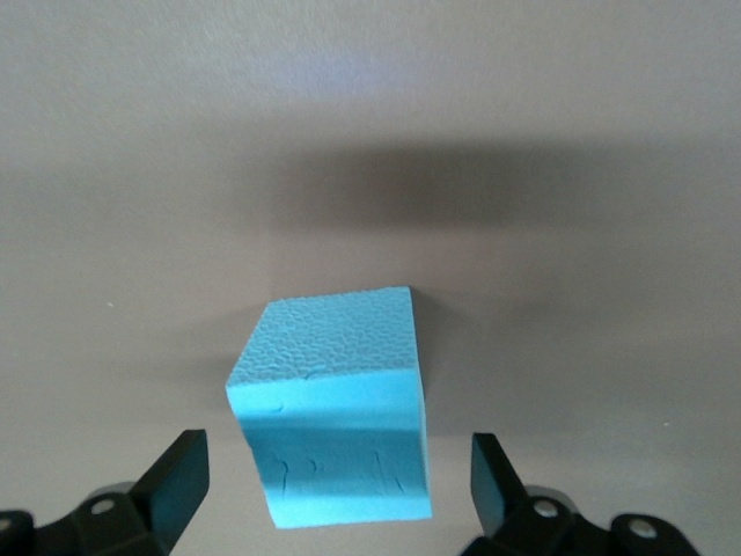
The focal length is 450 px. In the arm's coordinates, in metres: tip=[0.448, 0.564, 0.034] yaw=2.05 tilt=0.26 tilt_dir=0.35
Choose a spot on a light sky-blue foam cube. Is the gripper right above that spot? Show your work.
Light sky-blue foam cube: at (334, 407)
Spot straight below the gripper: (343, 442)
Error right in the picture ≈ 0.000 m
Error up in the picture ≈ 0.027 m
Picture right, in the arm's axes = (cos(yaw), sin(yaw)) = (cos(2.05), sin(2.05)) = (-0.461, 0.887)
Picture up, in the arm's axes = (-sin(yaw), cos(yaw)) = (-0.887, -0.461)
Move = error right × picture right + error up × picture up = 0.000 × (-0.461, 0.887) + 0.027 × (-0.887, -0.461) = (-0.024, -0.012) m
Target = tip + move = (0.448, 0.564) + (-0.024, -0.012) = (0.424, 0.552) m
Distance to move = √((-0.024)² + (-0.012)²) = 0.027 m
Lined up (within 0.02 m)? 0.027 ≥ 0.02, so no
